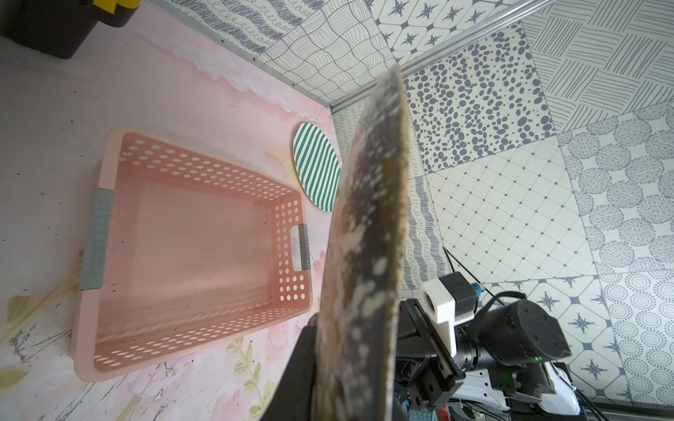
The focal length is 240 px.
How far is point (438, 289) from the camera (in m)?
0.25
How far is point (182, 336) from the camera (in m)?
0.28
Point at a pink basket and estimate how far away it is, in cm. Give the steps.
Pixel: (190, 247)
Edge pixels: (84, 252), (311, 285)
Size in pixels = sqrt((311 - 84)^2 + (285 - 252)^2) = 229 px
True size ≈ 29.6 cm
Depth = focal length * true size / size in pixels = 240 * 29.6 / 229 = 31.0 cm
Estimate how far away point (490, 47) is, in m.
0.69
